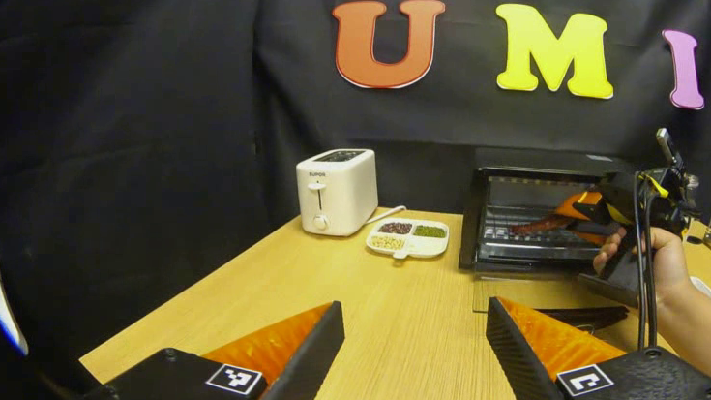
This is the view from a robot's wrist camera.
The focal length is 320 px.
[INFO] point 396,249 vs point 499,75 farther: point 499,75
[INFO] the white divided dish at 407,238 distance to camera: 0.557 m
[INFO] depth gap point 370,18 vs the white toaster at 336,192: 0.120 m
